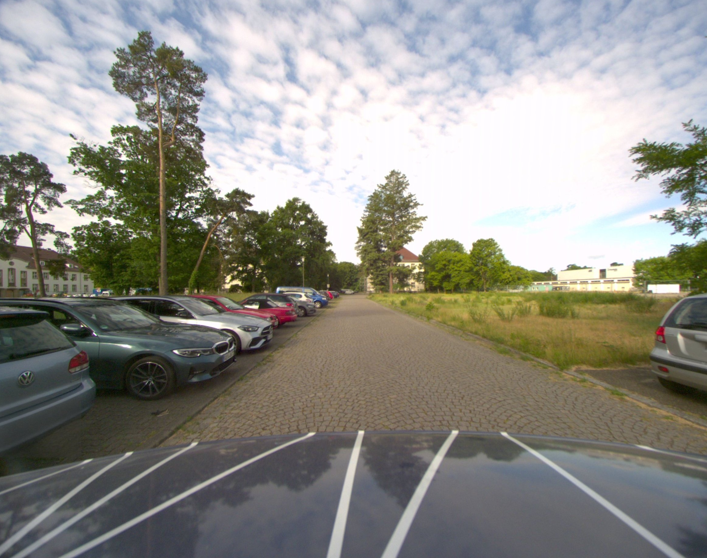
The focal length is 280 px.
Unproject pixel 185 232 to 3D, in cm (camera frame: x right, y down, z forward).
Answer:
(-2719, -739, 4647)

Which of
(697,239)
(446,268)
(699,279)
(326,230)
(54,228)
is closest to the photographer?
(699,279)

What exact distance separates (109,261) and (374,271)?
57.5 metres

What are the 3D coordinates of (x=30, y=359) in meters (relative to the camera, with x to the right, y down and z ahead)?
(-3.05, 0.77, 2.71)

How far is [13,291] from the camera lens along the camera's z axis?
271ft

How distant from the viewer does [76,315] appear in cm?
449

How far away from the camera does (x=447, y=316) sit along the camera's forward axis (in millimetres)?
13757

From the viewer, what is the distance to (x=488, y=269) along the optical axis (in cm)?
5159

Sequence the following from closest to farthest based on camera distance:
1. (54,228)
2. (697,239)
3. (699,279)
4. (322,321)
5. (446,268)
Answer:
(699,279) < (697,239) < (322,321) < (54,228) < (446,268)

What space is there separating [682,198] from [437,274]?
223 feet

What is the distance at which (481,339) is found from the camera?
8630 mm

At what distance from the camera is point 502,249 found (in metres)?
54.3

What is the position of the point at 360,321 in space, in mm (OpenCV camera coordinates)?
(418, 2211, 14133)

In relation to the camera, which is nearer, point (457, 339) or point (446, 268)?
point (457, 339)

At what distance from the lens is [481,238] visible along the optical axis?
5619cm

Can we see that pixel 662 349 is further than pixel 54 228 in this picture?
No

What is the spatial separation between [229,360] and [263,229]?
5937 cm

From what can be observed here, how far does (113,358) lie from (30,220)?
59.7 meters

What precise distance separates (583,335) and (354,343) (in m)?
7.52

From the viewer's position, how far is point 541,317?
1329 cm

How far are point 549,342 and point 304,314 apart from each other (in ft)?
42.4

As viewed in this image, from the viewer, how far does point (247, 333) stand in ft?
22.5

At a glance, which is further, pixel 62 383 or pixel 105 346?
pixel 105 346
